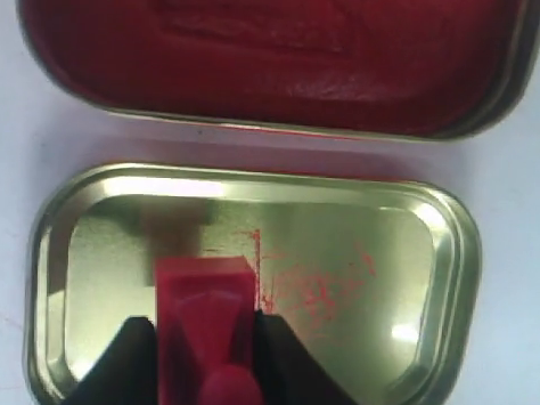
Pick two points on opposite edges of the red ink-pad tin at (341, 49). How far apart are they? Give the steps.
True size ≈ 13.7 cm
Edges: (33, 49), (534, 49)
Size in pixels = 534 - 33 = 501 px
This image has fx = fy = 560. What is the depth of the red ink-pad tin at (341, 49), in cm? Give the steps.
Depth = focal length * true size / size in pixels = 560 * 13.7 / 501 = 15.3 cm
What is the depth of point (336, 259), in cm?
18.3
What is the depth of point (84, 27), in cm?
14.7
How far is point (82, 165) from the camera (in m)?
0.17
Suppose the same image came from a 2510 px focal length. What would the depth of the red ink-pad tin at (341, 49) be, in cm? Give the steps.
Depth = focal length * true size / size in pixels = 2510 * 13.7 / 501 = 68.6 cm
